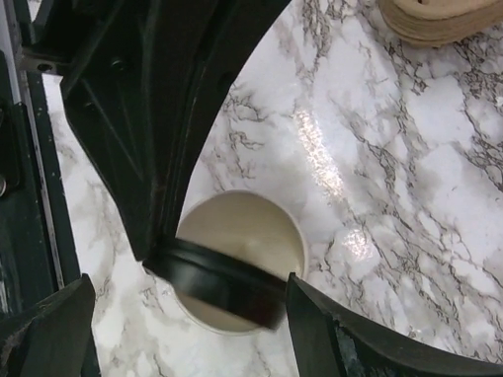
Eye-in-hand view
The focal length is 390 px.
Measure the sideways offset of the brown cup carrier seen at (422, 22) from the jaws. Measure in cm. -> 16.4 centimeters to the right
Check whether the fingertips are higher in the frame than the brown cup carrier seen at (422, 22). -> No
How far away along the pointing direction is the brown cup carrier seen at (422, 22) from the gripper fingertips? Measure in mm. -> About 214 millimeters
